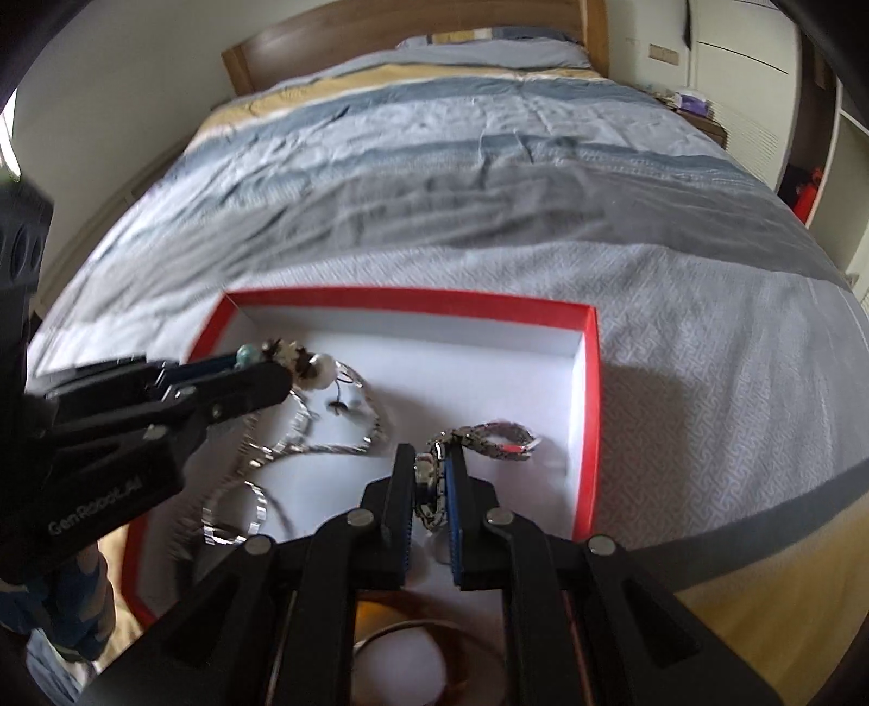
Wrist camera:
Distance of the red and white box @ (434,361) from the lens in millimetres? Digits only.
166
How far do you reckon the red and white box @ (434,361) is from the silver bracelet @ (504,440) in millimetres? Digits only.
54
